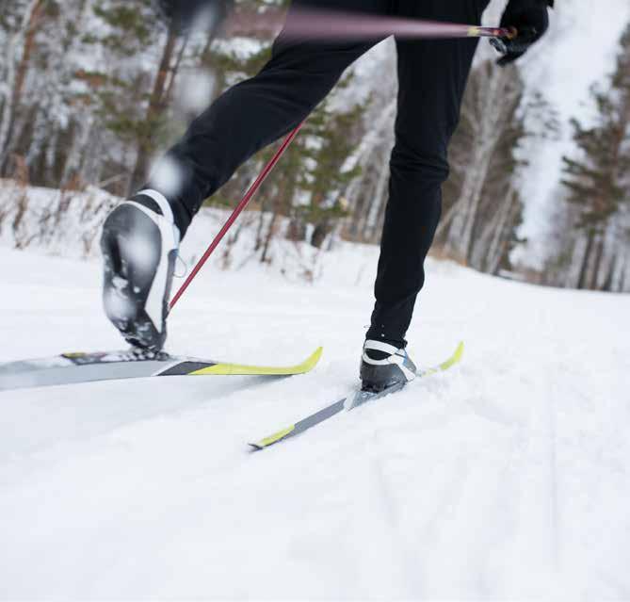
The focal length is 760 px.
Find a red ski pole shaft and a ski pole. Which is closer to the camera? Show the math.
Red ski pole shaft: pixel (234, 215), depth ≈ 182.7 cm
Ski pole: pixel (352, 24), depth ≈ 156.4 cm
Compare the depths: 156.4 < 182.7
Closer to the camera: ski pole
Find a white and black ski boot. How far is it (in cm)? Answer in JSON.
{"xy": [140, 268], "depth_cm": 127.2}
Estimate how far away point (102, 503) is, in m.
1.190
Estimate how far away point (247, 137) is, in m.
1.413
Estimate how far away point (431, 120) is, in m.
1.714
